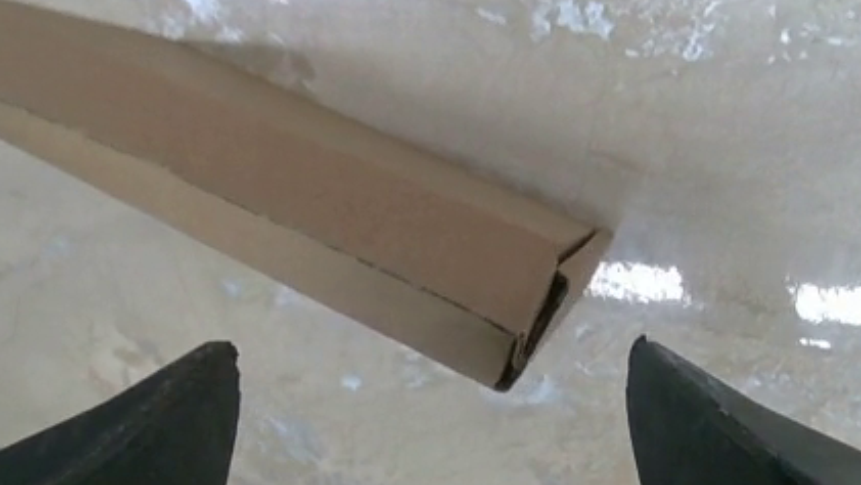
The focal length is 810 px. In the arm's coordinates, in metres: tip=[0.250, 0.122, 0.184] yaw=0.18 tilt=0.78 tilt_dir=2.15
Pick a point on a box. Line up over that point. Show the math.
Box: at (442, 258)
Where the gripper would land: (471, 326)
Error right in the picture: about -0.008 m
Error up in the picture: about 0.014 m
Picture right, in the arm's axes = (cos(yaw), sin(yaw)) = (cos(0.18), sin(0.18)) = (0.984, 0.179)
Picture up, in the arm's axes = (-sin(yaw), cos(yaw)) = (-0.179, 0.984)
Move = error right * picture right + error up * picture up = -0.008 * (0.984, 0.179) + 0.014 * (-0.179, 0.984) = (-0.010, 0.012) m
Goal = tip + move = (0.250, 0.122) + (-0.010, 0.012) = (0.240, 0.134) m
Length of the move = sqrt((-0.010)^2 + 0.012^2) = 0.016 m
Already lined up (within 0.02 m)? 0.016 < 0.02, so yes
